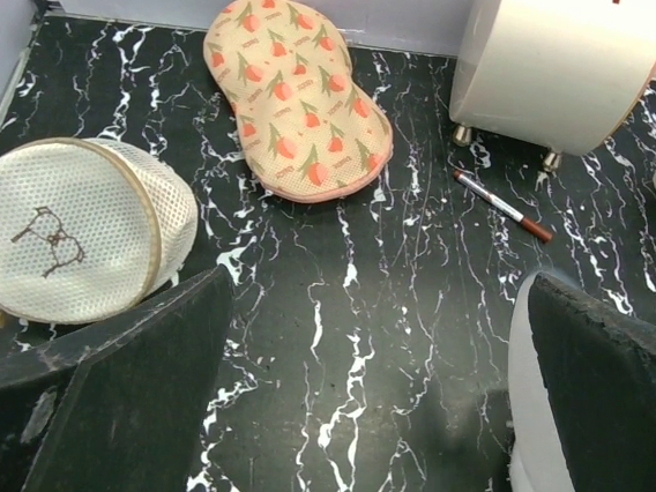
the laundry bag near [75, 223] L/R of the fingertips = left
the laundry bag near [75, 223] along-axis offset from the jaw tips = 7 in
